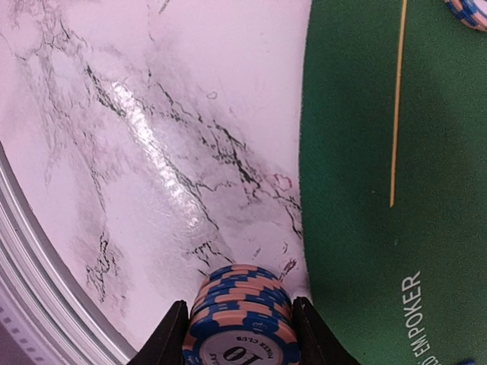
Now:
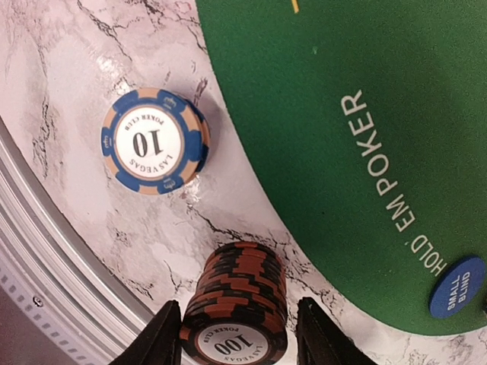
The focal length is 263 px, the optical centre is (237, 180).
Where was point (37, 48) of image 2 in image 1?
[90, 172]
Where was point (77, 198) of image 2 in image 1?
[140, 327]
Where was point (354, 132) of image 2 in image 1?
[404, 301]
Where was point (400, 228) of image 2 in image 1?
[417, 355]
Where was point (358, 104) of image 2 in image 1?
[414, 281]
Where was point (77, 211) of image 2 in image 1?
[137, 335]
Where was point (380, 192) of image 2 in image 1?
[410, 336]
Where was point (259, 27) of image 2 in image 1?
[356, 220]
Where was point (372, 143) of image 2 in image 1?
[415, 306]
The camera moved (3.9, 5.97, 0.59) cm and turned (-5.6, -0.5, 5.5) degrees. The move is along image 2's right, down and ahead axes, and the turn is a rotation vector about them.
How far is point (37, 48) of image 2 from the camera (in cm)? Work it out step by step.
Same point in image 1: (90, 172)
Lens distortion: too large to triangulate
Depth ≈ 9.4 cm
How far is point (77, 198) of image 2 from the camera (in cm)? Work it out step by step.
Same point in image 1: (140, 327)
Lens distortion: too large to triangulate
Depth ≈ 11.7 cm
